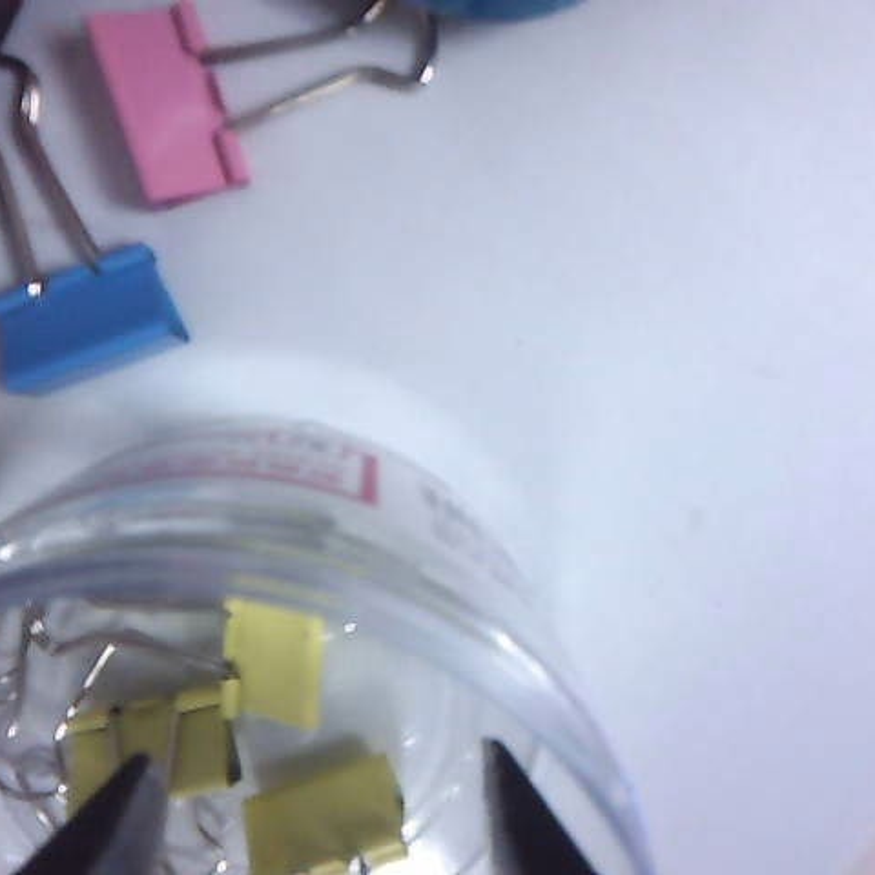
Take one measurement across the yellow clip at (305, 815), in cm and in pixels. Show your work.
Physical size: about 2.6 cm
Opposite edges: (244, 822), (404, 806)
Size in the image = sqrt((404 - 244)^2 + (822 - 806)^2) = 161 px
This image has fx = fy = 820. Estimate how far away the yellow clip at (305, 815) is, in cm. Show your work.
Depth = focal length * physical size / size in the image = 820 * 2.6 / 161 = 13.2 cm
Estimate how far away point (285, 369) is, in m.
0.126
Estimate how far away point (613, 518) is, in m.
0.133
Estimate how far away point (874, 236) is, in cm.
12.5
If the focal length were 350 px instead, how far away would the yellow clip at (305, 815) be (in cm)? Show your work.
Depth = focal length * physical size / size in the image = 350 * 2.6 / 161 = 5.7 cm
